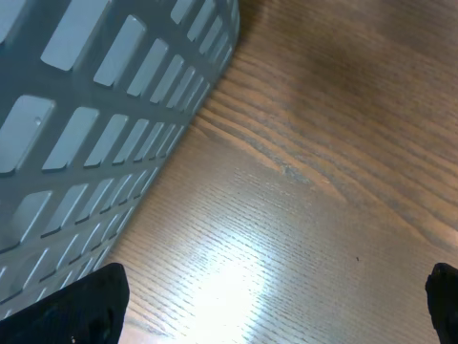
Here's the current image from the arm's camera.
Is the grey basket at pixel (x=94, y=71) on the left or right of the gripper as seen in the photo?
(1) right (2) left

2

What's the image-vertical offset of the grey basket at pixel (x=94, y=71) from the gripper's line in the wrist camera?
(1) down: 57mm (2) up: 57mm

2

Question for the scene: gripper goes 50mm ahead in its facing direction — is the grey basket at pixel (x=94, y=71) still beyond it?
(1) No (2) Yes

1

